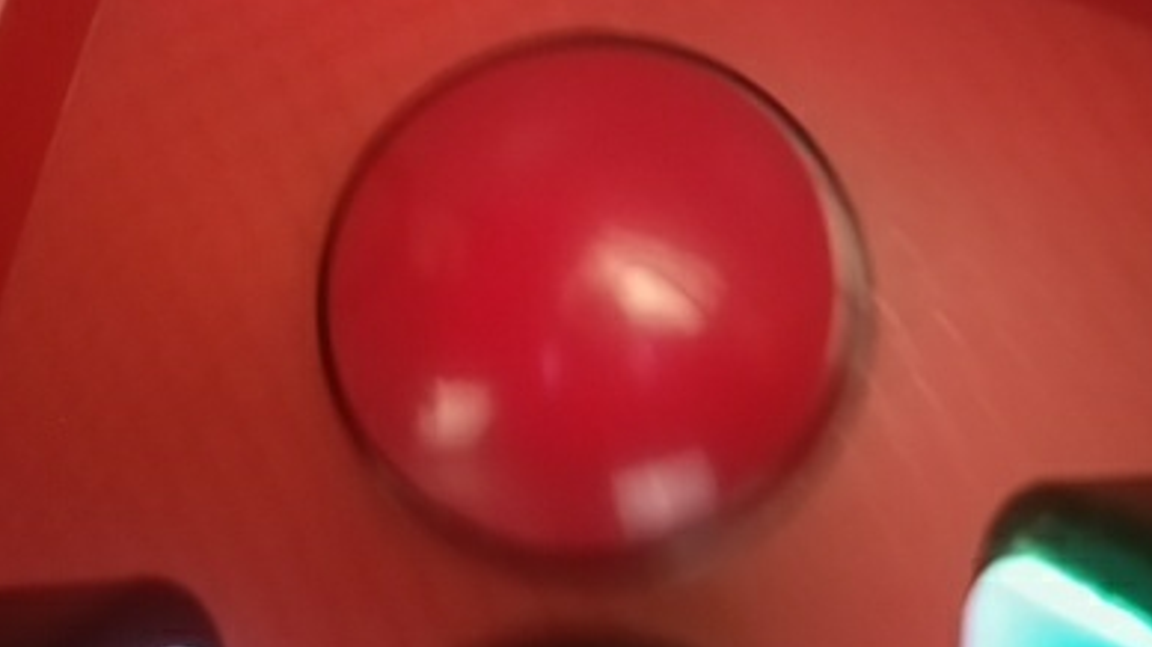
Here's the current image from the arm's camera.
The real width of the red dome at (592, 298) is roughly 77 mm.
